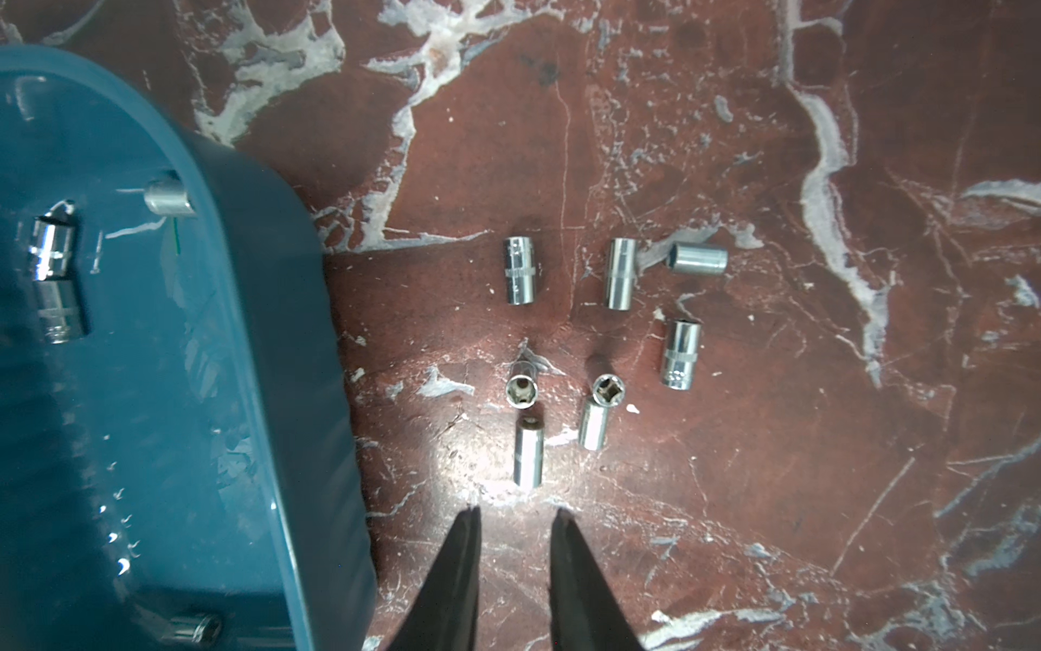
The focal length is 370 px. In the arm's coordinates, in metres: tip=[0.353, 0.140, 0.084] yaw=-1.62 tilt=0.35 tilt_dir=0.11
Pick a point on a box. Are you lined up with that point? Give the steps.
Box: pixel (269, 395)
Where the gripper would land: (523, 428)
Offset right in the picture ≈ -0.070 m
Offset up in the picture ≈ 0.030 m
Picture right, in the arm's axes = (cos(yaw), sin(yaw)) = (cos(-1.62), sin(-1.62)) = (-0.049, -0.999)
Picture up, in the arm's axes = (-sin(yaw), cos(yaw)) = (0.999, -0.049)
Move = offset right · picture right + offset up · picture up = -0.070 · (-0.049, -0.999) + 0.030 · (0.999, -0.049) = (0.033, 0.068) m
New position = tip + move = (0.353, 0.140) + (0.033, 0.068) = (0.386, 0.208) m
Length of the move = √(0.033² + 0.068²) = 0.076 m
Lined up (within 0.02 m)? 0.076 ≥ 0.02, so no
